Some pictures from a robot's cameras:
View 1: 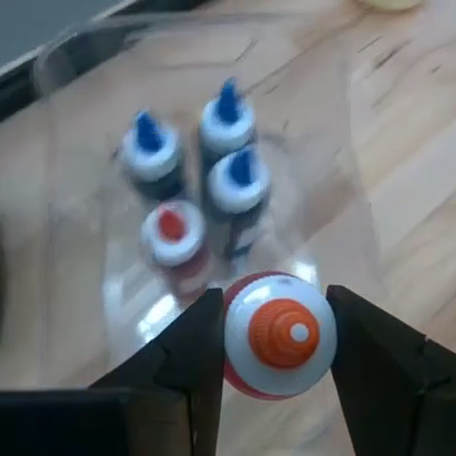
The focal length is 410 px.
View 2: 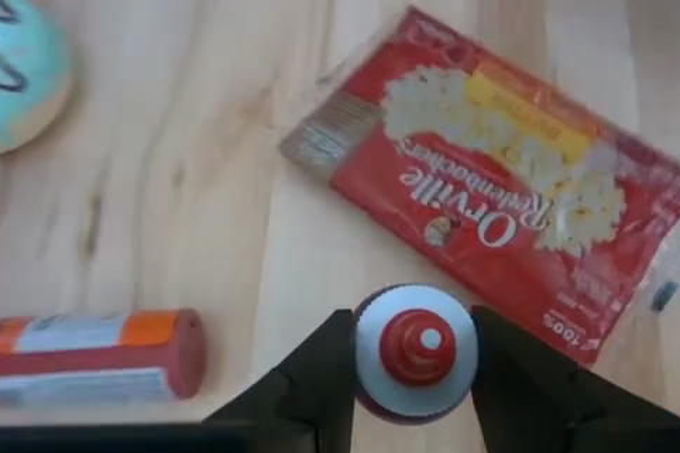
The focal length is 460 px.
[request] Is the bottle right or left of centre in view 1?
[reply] left
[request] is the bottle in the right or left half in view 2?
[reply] left
